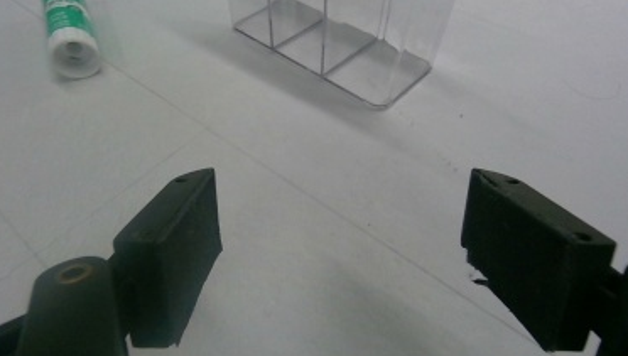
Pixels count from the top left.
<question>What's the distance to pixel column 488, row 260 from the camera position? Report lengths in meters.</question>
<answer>0.091 m.</answer>
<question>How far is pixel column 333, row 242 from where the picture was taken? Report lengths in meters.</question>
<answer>0.153 m.</answer>
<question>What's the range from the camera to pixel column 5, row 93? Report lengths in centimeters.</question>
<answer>20.4 cm.</answer>
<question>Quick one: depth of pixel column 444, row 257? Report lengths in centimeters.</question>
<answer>15.0 cm.</answer>
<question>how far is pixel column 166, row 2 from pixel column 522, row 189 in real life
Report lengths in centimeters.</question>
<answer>27.8 cm.</answer>
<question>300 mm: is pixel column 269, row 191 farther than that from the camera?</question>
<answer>Nope.</answer>
